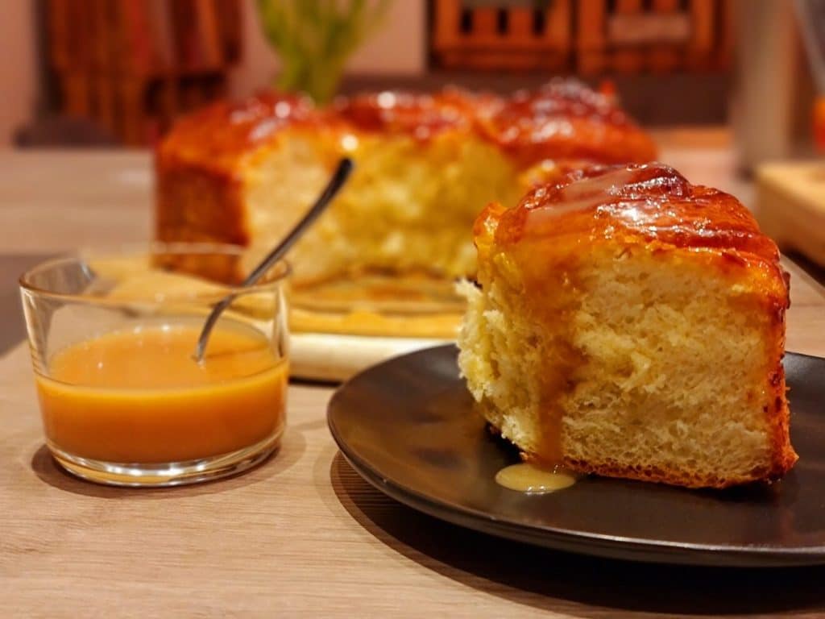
the glass rim located at column 148, row 251 vs the clear glass cup located at column 153, row 365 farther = The glass rim.
breadth of the slice of brioche located at column 632, row 330 = 0.086 meters.
closest between the slice of brioche located at column 632, row 330 and the metal spoon located at column 279, row 249 = The slice of brioche.
